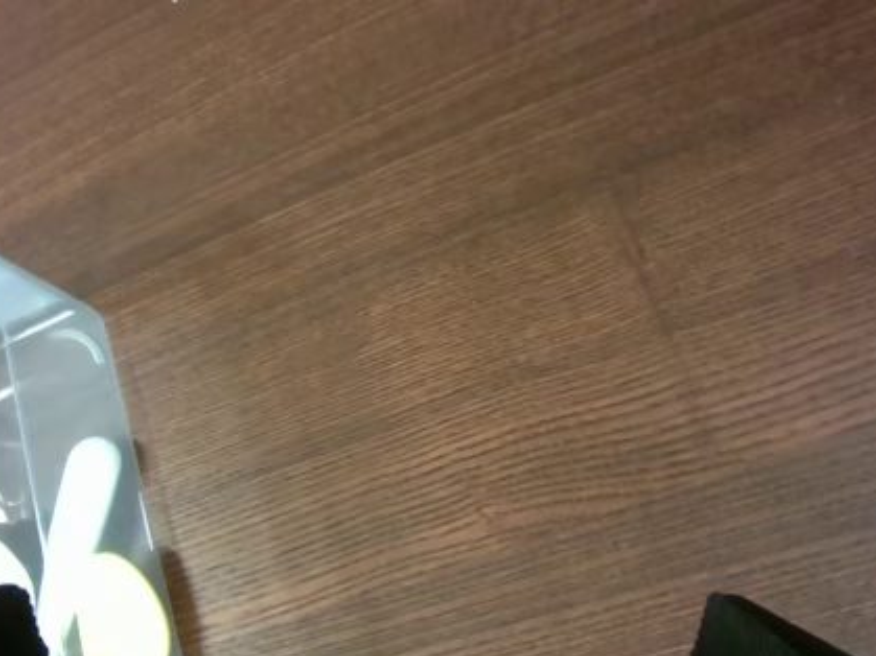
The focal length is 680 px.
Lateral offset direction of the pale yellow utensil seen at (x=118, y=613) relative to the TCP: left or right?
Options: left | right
left
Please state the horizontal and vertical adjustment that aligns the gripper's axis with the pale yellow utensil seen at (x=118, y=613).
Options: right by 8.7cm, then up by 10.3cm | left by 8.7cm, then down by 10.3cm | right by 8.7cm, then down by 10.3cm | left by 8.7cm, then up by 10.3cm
left by 8.7cm, then down by 10.3cm
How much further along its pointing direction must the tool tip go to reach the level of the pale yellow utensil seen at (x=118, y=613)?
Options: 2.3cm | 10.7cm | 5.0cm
10.7cm
